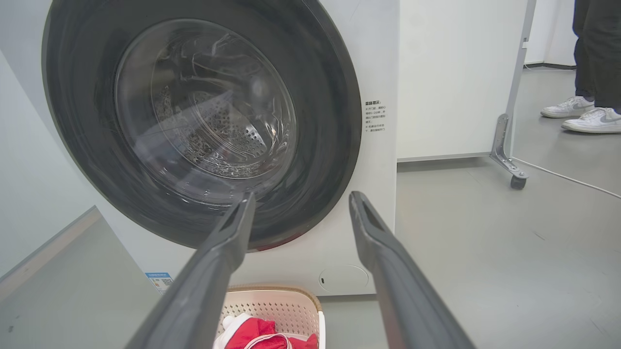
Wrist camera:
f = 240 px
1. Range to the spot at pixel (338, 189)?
42.5 cm.
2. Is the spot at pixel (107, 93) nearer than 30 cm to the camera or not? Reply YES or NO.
NO.
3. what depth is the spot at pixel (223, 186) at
47.6 cm.
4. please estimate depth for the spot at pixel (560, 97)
177.4 cm.
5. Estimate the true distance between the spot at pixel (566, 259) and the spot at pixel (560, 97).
194.3 cm.
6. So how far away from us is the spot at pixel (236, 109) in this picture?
42.9 cm.
